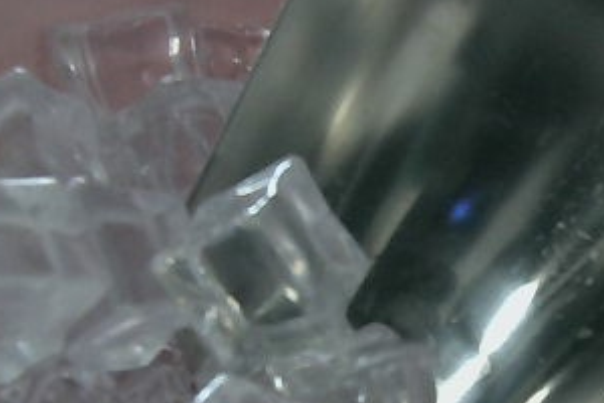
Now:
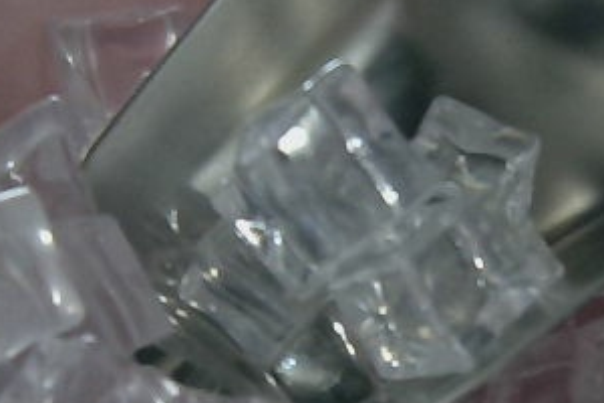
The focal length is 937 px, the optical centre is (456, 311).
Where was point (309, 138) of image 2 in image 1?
moved
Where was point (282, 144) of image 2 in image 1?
moved
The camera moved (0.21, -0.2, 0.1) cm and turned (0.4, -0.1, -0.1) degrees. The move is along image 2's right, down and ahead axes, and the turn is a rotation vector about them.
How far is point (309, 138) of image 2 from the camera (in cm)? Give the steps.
Same point in image 1: it moved, so can't triangulate
Depth by eye ≈ 14.4 cm
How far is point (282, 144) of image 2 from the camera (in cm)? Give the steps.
Same point in image 1: it moved, so can't triangulate
Depth by eye ≈ 14.4 cm
